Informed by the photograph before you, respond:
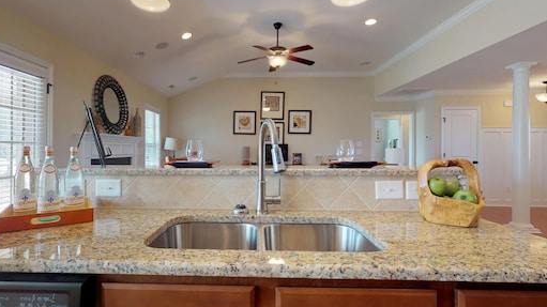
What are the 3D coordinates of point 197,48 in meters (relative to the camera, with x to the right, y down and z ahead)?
(-1.19, -1.62, 4.33)

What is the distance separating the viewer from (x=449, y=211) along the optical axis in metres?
1.09

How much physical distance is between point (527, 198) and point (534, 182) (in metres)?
2.60

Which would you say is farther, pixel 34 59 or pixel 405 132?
pixel 405 132

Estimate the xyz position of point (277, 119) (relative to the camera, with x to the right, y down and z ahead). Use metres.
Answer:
(0.06, -0.73, 6.13)

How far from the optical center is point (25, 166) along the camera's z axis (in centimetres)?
95

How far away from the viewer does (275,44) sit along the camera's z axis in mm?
4541

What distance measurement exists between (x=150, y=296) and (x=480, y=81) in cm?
571

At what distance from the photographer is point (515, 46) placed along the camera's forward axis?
311 cm

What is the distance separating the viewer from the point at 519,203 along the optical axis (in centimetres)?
394

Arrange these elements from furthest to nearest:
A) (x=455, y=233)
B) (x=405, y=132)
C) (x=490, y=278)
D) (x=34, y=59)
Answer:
(x=405, y=132) > (x=34, y=59) > (x=455, y=233) > (x=490, y=278)

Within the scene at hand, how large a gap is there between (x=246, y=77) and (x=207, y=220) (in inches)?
210

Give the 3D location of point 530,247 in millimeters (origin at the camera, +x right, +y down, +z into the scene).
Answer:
(694, 256, 866)

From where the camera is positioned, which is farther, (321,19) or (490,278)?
(321,19)

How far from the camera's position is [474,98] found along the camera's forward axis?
5.74m

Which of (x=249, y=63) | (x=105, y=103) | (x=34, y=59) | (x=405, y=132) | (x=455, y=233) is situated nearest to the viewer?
(x=455, y=233)

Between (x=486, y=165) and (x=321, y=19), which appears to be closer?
(x=321, y=19)

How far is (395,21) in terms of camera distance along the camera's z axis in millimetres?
3659

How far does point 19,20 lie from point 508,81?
21.1 feet

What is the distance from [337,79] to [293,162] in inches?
76.8

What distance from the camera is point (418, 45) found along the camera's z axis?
4334 mm

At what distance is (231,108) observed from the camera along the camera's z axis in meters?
6.14

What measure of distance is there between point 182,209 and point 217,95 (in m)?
5.14
